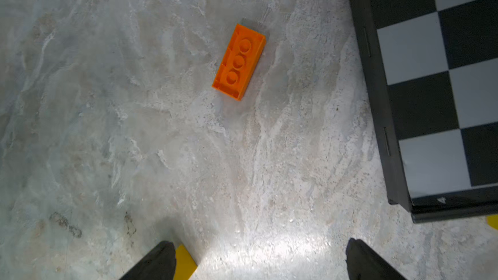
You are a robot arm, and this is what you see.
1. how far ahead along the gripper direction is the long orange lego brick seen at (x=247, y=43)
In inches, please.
Around 5.7 in forward.
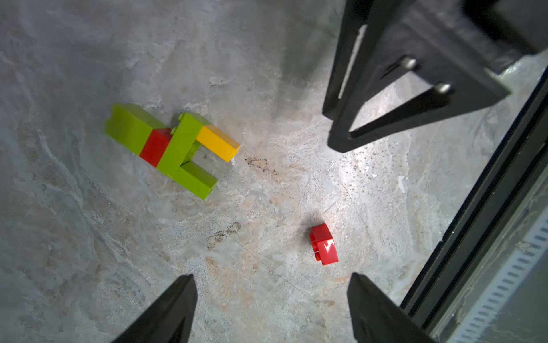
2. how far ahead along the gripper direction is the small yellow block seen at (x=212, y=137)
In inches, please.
Around 5.1 in forward.
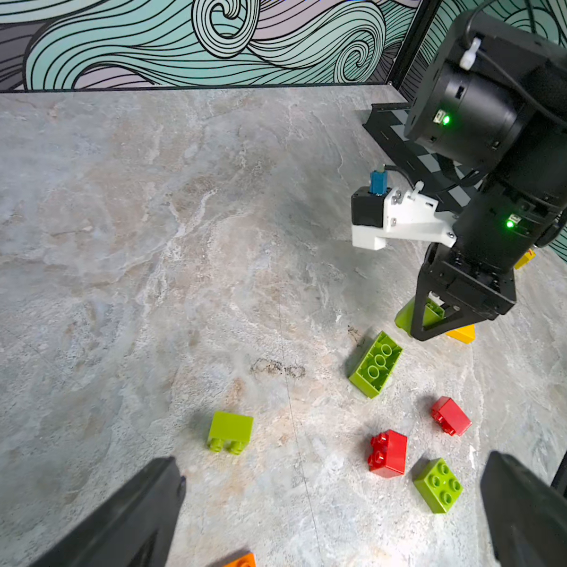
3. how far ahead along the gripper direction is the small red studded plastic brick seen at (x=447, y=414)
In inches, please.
Around 7.1 in forward.
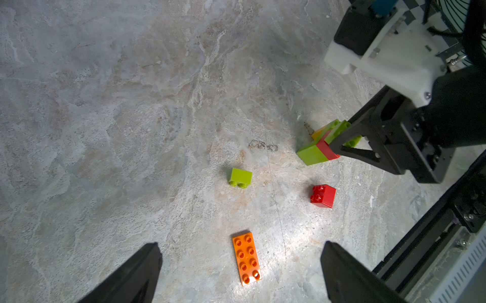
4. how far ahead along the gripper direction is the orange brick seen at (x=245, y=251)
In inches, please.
Around 4.2 in forward.
